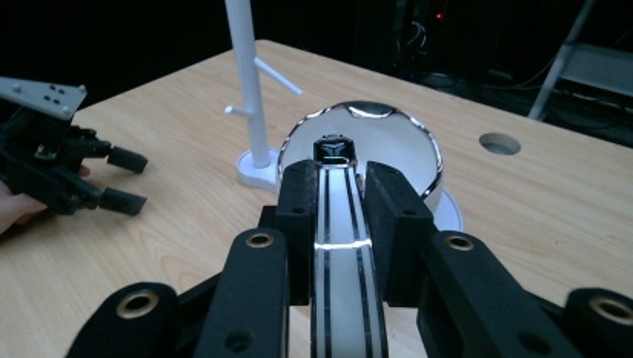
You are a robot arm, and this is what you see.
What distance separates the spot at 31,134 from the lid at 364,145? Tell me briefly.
Just about 11.6 inches.
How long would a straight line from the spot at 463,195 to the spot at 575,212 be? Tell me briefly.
My estimate is 4.3 inches.
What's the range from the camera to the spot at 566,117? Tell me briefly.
64.6 inches.
